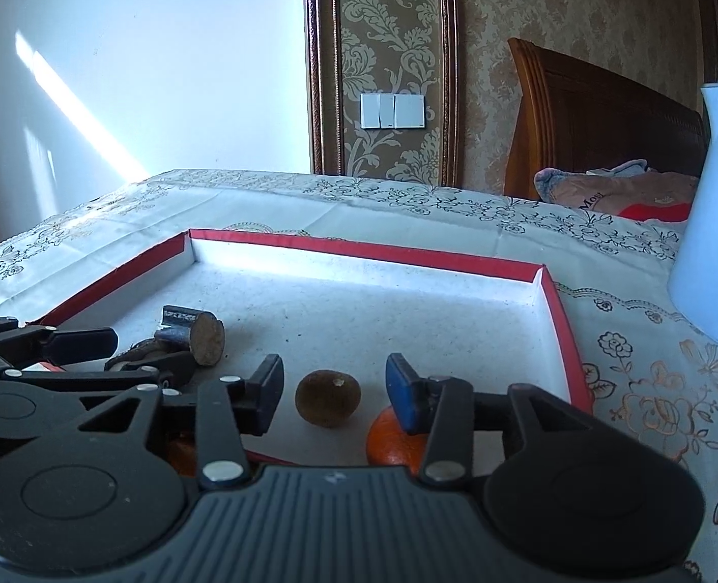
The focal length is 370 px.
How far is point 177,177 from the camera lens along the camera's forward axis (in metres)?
0.682

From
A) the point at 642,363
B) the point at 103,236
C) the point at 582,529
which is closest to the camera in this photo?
the point at 582,529

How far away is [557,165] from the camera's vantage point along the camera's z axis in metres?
1.005

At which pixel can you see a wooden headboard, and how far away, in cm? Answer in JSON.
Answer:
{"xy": [599, 121], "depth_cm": 104.9}

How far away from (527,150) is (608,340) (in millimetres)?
958

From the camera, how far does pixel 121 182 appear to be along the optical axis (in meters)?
0.798

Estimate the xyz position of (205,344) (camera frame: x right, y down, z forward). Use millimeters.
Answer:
(-91, 33, 213)

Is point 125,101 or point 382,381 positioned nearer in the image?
point 382,381

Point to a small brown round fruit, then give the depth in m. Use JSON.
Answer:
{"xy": [327, 398], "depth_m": 0.176}

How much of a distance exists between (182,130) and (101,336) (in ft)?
2.599

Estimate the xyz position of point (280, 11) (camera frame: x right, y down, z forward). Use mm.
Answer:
(-175, -656, 698)

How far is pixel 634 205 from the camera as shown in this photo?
78.5 cm

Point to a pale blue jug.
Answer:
(716,213)

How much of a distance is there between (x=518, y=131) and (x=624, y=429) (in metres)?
1.074

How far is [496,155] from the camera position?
1.093 m

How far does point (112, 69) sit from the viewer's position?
25.73 inches

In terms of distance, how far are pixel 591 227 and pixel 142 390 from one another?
20.65 inches

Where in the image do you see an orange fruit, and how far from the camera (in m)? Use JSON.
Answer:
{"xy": [388, 439], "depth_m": 0.129}

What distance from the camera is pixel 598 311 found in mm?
266

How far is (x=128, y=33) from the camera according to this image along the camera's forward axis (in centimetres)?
62.5

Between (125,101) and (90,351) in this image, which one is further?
(125,101)
